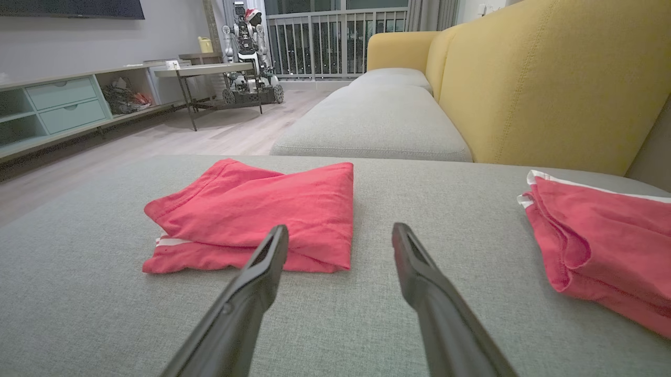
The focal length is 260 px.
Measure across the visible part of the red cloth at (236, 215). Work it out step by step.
True size ≈ 22.6 cm
Opposite edges: (148, 216), (352, 215)
Size in pixels = sqrt((352 - 148)^2 + (216 - 215)^2) = 204 px
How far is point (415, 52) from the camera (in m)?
2.497
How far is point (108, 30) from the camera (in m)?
2.119
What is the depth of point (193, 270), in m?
0.244
